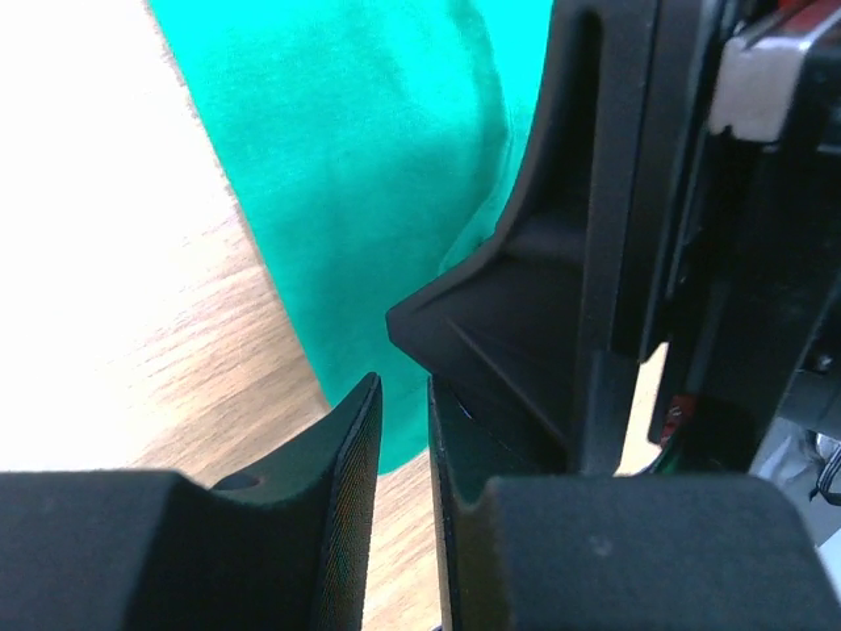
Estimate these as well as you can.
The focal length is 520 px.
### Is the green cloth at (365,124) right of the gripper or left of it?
Left.

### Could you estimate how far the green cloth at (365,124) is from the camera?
Around 0.173 m.

